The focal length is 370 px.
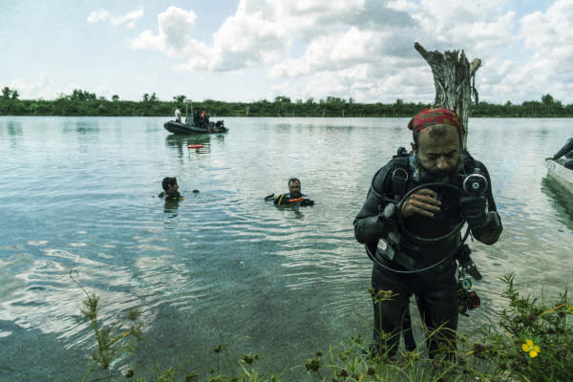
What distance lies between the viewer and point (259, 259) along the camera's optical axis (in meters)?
5.64

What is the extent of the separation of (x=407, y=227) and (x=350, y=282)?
2.69 m

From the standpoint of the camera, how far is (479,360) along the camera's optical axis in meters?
2.84

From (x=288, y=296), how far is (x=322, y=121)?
63425 mm

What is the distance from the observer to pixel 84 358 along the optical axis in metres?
3.34

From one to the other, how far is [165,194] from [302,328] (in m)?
6.52

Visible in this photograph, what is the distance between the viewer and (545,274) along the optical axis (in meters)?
4.96

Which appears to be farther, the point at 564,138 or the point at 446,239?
the point at 564,138

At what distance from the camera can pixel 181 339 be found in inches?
142

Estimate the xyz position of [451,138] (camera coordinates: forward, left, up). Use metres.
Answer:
(2.10, -0.94, 0.30)

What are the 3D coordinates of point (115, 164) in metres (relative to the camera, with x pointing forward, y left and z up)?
(15.07, 7.03, 1.08)

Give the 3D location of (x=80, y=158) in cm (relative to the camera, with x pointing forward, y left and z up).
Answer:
(1678, 940, 150)

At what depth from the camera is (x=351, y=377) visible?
80.9 inches

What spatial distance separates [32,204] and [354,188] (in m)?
8.38

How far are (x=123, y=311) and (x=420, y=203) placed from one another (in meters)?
3.53

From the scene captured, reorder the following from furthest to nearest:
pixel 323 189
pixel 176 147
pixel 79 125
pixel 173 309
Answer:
pixel 79 125, pixel 176 147, pixel 323 189, pixel 173 309

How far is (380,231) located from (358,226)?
0.16 meters

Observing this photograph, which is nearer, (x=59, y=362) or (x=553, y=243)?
(x=59, y=362)

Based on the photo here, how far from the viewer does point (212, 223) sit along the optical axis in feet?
24.4

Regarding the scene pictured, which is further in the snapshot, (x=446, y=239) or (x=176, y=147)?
(x=176, y=147)

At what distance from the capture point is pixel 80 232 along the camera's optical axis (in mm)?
6875

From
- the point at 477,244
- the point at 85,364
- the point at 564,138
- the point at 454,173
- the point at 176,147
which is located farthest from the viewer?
the point at 564,138

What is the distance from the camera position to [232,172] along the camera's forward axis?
13547mm
